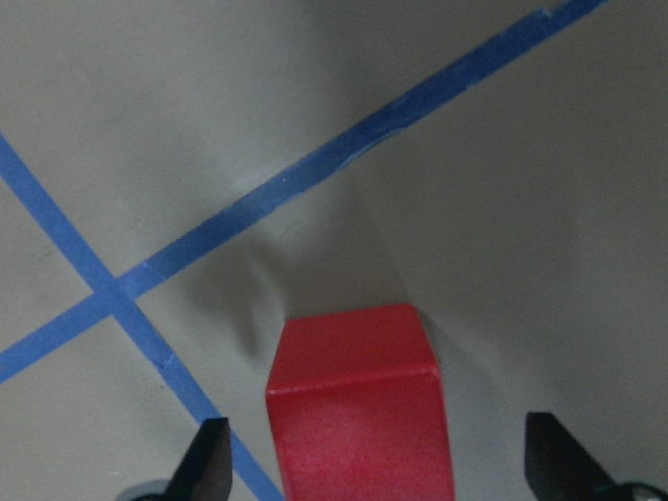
what is distance of pixel (558,323) to the camera
A: 176mm
B: 368mm
A
Quick one: pixel (269,312) or pixel (171,84), which is farther out from the camera?
A: pixel (269,312)
B: pixel (171,84)
A
Let me know the depth of pixel (444,137).
A: 76mm
B: 158mm
B
Pixel (316,368) closer than 70mm to the lens?
A: No
B: Yes
A
